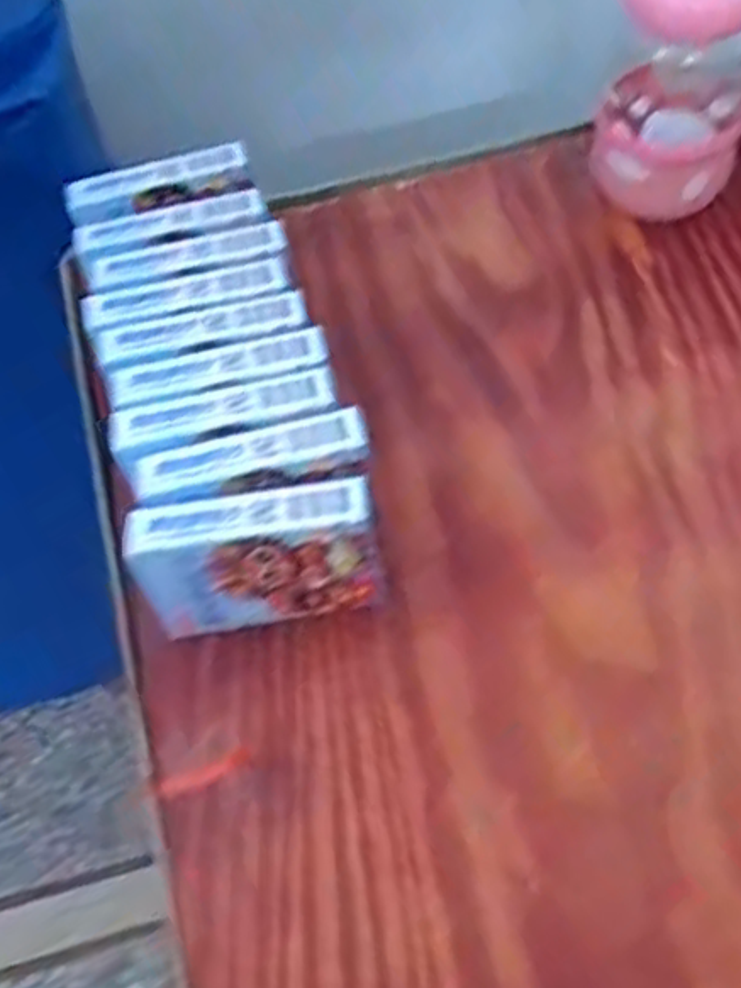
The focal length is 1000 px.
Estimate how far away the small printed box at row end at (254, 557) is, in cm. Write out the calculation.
Edge pixels: (129, 575), (377, 538)
Real size ≈ 10.1 cm
Size in pixels = √((377 - 129)² + (575 - 538)²) = 251 px
Distance = focal length × real size / size in pixels = 1000 × 10.1 / 251 = 40.2 cm
